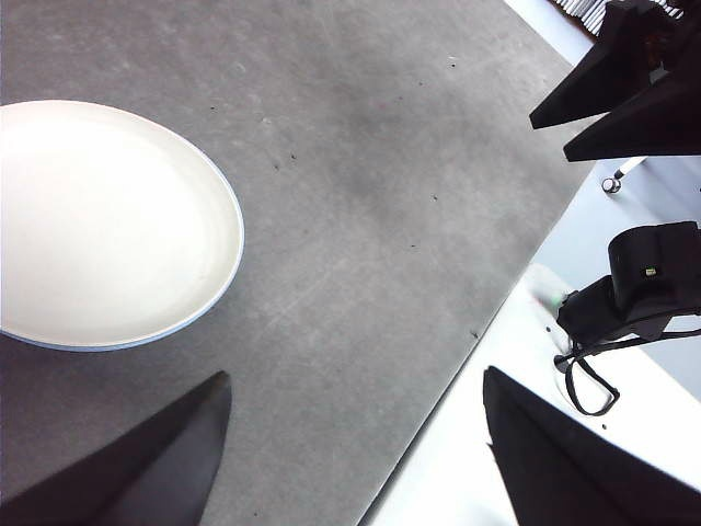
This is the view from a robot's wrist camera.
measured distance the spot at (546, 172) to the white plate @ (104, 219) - 552 millimeters.
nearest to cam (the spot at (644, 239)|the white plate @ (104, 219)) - The white plate @ (104, 219).
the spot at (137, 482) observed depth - 80 millimeters.
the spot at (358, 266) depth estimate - 460 millimeters.
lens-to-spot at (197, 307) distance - 325 millimeters.
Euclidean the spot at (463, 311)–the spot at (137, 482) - 434 millimeters.
